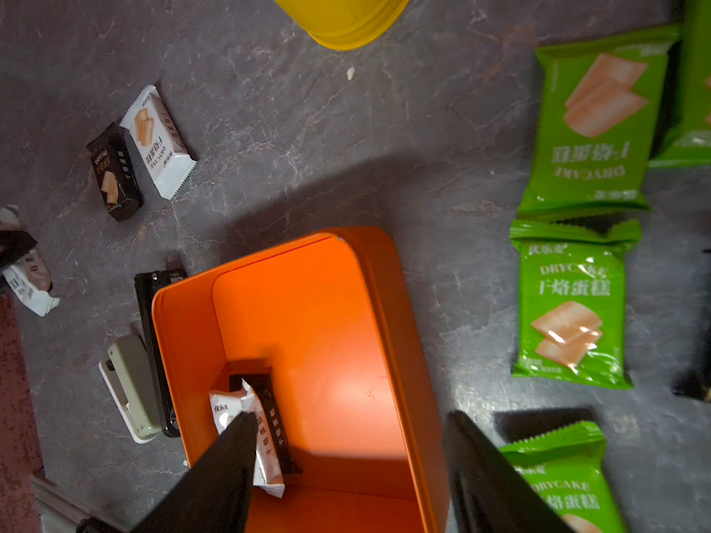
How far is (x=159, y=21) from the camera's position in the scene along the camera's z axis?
269 millimetres

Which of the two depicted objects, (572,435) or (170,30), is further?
(170,30)

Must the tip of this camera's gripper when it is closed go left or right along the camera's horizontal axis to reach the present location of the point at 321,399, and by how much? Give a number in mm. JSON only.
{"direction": "left", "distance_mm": 25}

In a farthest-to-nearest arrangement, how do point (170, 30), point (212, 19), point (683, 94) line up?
1. point (170, 30)
2. point (212, 19)
3. point (683, 94)

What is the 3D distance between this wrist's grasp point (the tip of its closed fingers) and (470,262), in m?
0.125

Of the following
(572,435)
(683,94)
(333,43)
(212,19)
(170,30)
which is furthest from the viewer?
(170,30)

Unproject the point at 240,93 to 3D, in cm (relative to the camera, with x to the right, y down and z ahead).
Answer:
(-9.5, -13.3, 24.1)

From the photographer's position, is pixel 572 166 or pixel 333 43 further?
pixel 333 43

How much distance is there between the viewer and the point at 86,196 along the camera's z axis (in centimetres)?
35.6

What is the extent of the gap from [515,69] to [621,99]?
0.052m

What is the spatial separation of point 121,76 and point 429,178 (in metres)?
0.341

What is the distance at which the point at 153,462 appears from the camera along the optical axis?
361mm

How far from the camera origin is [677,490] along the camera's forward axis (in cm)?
15.9

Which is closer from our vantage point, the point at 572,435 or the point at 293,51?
the point at 572,435

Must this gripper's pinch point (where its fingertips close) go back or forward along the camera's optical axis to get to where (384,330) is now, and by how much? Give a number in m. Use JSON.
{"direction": "forward", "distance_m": 0.059}

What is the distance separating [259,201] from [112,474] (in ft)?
1.447

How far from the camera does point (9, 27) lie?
391 millimetres

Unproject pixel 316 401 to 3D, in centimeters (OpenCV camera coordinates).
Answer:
(-3.2, 10.1, 24.2)

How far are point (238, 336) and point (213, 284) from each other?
0.168 feet

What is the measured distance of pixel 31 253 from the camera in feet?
0.775

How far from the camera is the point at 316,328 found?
0.767ft

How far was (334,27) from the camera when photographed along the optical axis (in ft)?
0.579

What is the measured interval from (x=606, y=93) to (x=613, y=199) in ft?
0.146

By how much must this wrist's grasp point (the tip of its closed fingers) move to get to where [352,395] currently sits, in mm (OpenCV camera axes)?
(0, 42, 131)

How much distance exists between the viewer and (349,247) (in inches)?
5.90

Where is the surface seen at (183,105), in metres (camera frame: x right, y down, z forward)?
(-0.160, -0.140, 0.269)

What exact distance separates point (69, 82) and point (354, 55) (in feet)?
1.246
